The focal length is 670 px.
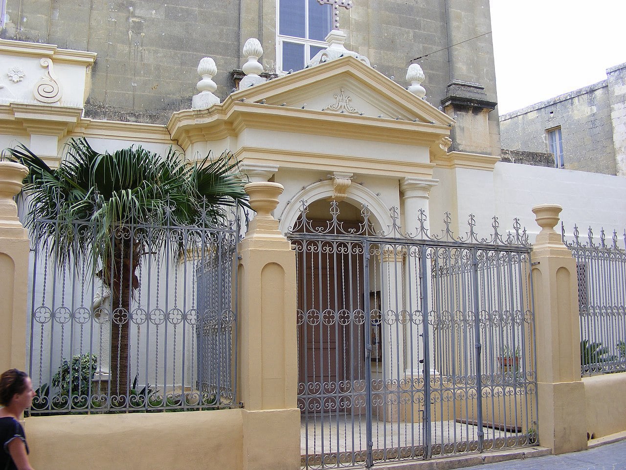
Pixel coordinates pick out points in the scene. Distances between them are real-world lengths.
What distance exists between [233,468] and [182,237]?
225cm

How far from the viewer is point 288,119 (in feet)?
32.4

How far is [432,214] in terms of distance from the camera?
12.1m

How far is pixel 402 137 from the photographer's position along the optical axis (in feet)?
34.8

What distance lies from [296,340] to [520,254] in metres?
3.36

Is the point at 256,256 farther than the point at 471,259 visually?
No

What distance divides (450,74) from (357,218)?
3.69m

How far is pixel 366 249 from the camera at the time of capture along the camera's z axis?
23.5 feet

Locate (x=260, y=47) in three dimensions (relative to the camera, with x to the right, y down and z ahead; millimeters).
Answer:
(-836, -2982, 10656)

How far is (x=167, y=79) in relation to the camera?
36.9 ft

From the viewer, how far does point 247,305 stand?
21.3 feet

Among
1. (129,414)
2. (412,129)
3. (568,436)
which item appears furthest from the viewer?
(412,129)

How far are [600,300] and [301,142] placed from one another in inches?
186

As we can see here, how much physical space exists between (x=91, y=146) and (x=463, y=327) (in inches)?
245

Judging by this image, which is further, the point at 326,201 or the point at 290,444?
the point at 326,201

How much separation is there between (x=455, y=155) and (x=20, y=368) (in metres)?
8.77

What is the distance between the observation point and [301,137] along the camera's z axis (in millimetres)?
10070

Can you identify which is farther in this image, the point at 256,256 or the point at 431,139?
the point at 431,139

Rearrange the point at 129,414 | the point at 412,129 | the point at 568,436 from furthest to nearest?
the point at 412,129 > the point at 568,436 > the point at 129,414

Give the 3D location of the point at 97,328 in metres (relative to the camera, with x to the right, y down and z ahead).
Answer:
(-3.05, 1.31, 9.45)

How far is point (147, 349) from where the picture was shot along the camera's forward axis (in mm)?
6285

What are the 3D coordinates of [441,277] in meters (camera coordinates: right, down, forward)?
(1.55, 0.51, 8.05)

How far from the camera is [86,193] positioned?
6.59m
